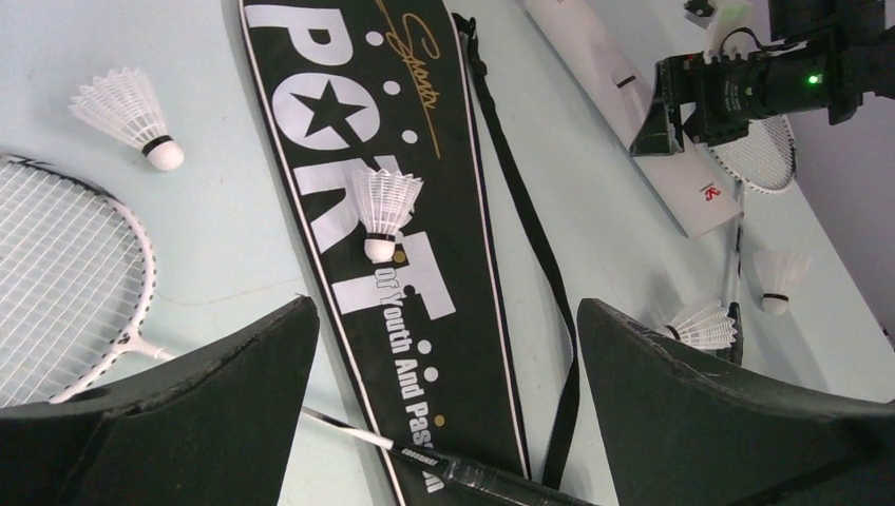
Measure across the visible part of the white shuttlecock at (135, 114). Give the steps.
True size ≈ 4.9 cm
Endpoints: (120, 140), (152, 89)
Size in the image = √((152 − 120)² + (140 − 89)²) = 60 px
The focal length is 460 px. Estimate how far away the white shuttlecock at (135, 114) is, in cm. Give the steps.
Depth = focal length × true size ÷ size in the image = 460 × 4.9 ÷ 60 = 37.6 cm
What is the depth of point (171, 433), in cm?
7.2
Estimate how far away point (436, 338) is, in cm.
40.4
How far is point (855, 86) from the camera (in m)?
0.365
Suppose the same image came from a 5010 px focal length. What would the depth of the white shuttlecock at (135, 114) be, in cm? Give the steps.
Depth = focal length × true size ÷ size in the image = 5010 × 4.9 ÷ 60 = 409.1 cm
